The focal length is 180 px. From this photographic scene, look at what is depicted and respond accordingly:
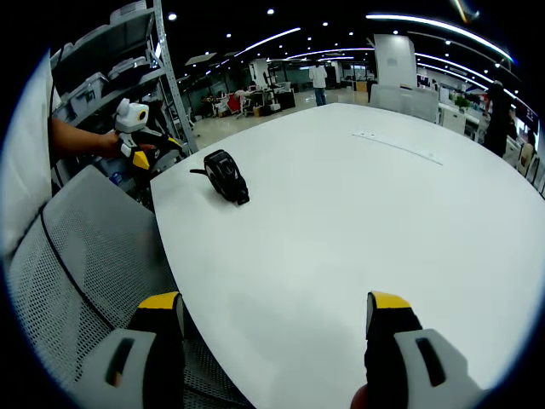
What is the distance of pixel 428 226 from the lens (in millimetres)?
202

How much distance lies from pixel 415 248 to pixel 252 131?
68.4cm

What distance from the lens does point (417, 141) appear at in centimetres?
42.4

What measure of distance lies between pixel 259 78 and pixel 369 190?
258.02 inches

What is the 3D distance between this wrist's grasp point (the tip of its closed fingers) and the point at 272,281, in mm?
75

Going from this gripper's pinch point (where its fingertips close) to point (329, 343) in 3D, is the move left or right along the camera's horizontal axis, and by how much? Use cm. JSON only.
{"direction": "right", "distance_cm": 4.8}

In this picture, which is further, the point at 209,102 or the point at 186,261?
the point at 209,102

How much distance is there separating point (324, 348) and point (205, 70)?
7.09m

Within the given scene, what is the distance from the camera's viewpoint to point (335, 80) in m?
5.06

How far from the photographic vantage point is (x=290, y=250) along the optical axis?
0.23 metres

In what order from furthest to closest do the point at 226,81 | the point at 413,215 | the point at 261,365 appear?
the point at 226,81 → the point at 413,215 → the point at 261,365

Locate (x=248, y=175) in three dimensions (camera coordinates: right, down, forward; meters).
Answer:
(-0.062, -0.078, 0.395)

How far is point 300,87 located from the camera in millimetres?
5404

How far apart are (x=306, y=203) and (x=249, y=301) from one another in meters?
0.17

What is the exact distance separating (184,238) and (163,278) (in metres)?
0.08

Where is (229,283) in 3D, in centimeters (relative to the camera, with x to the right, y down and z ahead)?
(-5.7, 8.9, 20.3)

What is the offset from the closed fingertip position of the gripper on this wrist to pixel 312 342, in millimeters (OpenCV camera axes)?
(31, 65, 12)

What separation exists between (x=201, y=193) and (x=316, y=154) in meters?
0.29

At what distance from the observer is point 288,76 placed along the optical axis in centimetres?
510.3

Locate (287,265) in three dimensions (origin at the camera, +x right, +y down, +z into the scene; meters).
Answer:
(0.014, 0.066, 0.211)

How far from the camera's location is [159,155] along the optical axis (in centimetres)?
88.7

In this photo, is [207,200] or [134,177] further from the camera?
[134,177]

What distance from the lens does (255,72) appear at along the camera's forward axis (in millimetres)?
4787

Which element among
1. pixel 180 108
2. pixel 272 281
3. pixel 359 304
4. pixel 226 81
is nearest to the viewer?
pixel 359 304

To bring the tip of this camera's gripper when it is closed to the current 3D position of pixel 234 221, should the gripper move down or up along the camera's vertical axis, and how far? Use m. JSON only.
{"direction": "up", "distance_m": 0.045}

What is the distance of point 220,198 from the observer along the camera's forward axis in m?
0.34

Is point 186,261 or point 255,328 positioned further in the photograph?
point 186,261
